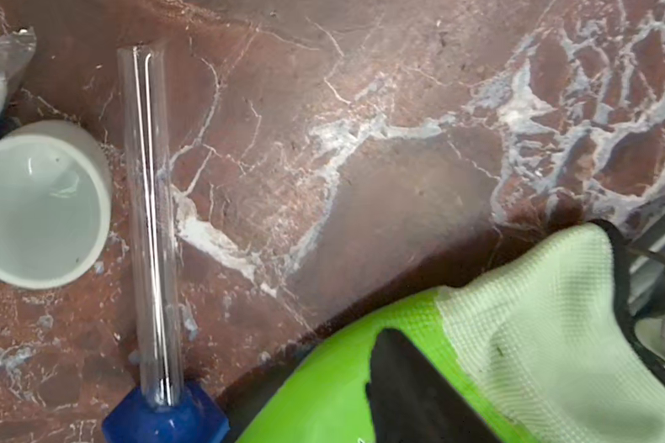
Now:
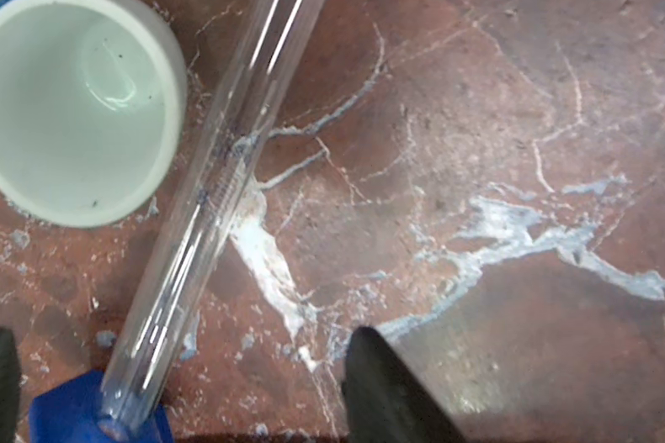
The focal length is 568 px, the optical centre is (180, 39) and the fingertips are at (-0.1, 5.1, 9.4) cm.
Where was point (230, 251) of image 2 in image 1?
[186, 247]
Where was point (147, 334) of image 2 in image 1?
[158, 336]
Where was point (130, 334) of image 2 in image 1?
[146, 343]
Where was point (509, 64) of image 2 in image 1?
[288, 42]
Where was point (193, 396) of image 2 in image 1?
[211, 361]
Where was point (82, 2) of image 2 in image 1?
[17, 142]
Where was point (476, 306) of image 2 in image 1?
[347, 196]
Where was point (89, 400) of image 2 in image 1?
[140, 401]
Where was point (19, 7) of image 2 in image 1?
out of view
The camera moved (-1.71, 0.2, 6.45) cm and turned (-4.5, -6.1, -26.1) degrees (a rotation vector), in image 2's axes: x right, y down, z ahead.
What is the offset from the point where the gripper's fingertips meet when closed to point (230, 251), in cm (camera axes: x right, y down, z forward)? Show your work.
Match in image 1: (186, 247)
Lens distortion: small, but non-square pixels can throw off triangulation
Depth by eye ≈ 15.1 cm
Right of the camera ≈ 1.3 cm
Down from the camera ≈ 5.3 cm
Offset = (right, down, depth) − fingertips = (1.3, 5.3, 15.1) − (-0.1, 5.1, 9.4) = (1.4, 0.2, 5.7) cm
Would the fingertips close on that exact spot? no
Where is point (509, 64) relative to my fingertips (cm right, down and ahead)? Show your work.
Match in image 1: (288, 42)
Lens distortion: small
With the camera's turn undone = (288, 42) rotated by (4.5, 6.1, 26.1) degrees = (347, 61)
Parallax in x = 347 − 509 = -162 px
Pixels from centre = 347 − 180 = 167 px
Depth = (focal length × move right − pixels from centre × move ahead) / parallax = (568 × (-1.71) − 167 × 6.45) / (-162) = (-971.28 − 1077.15) / (-162) = -2048.43 / (-162) = 12.6 cm
Right of the camera = (x − centre x) × depth / focal length = (509 − 180) × 12.6 / 568 = 7.3 cm
Down from the camera = (y − centre y) × depth / focal length = (64 − 39) × 12.6 / 568 = 0.6 cm
Offset = (right, down, depth) − fingertips = (7.3, 0.6, 12.6) − (-0.1, 5.1, 9.4) = (7.4, -4.5, 3.2) cm
Would the fingertips close on that exact spot? no
